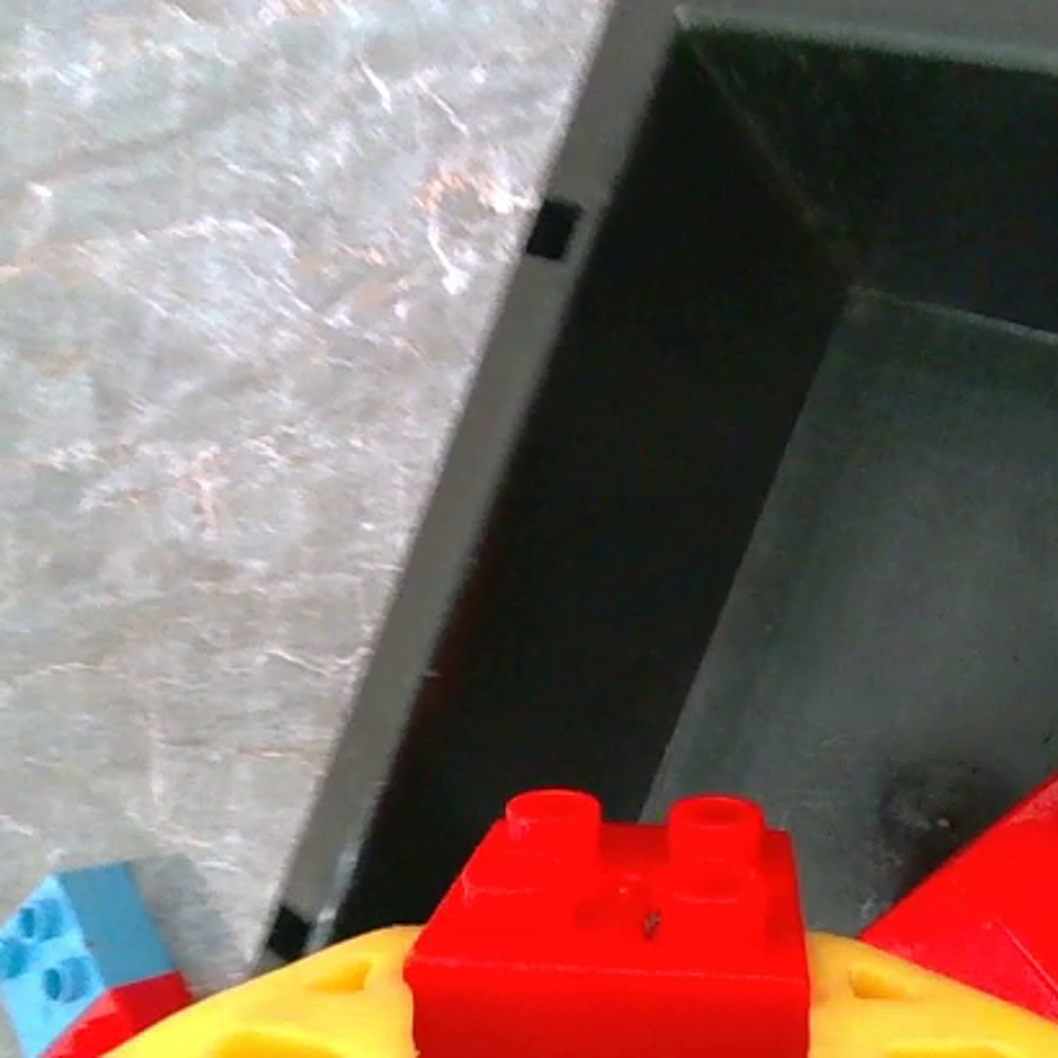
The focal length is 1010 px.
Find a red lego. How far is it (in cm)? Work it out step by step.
Position in the image: (610, 974)
Opposite edges: (414, 1014), (806, 1014)
Size in pixels = 806 - 414 = 392 px
Physical size ≈ 2.9 cm
Depth = focal length × physical size / size in pixels = 1010 × 2.9 / 392 = 7.5 cm
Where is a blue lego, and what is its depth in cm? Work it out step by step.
Position in the image: (83, 940)
Opposite edges: (31, 893), (100, 996)
Size in pixels = √((100 - 31)² + (996 - 893)²) = 124 px
Physical size ≈ 2.9 cm
Depth = focal length × physical size / size in pixels = 1010 × 2.9 / 124 = 23.6 cm
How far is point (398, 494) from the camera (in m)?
0.221
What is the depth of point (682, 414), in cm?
14.3
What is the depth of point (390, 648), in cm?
11.9
